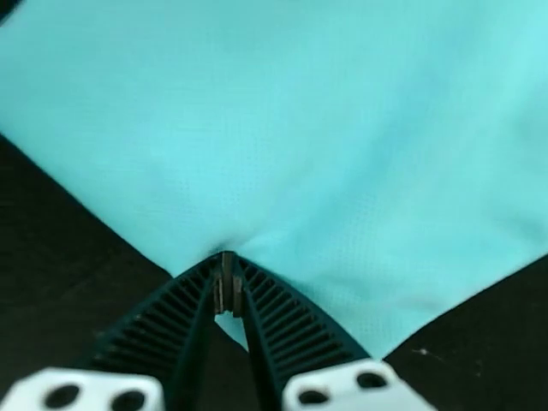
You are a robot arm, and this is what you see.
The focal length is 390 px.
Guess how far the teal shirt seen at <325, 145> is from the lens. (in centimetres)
About 12.4 cm
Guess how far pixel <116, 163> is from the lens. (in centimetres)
About 12.3 cm
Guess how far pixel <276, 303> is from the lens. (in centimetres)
About 10.2 cm
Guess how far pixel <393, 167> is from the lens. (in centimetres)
About 12.4 cm
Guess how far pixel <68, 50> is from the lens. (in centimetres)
About 11.3 cm
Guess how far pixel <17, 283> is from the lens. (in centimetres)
About 15.1 cm
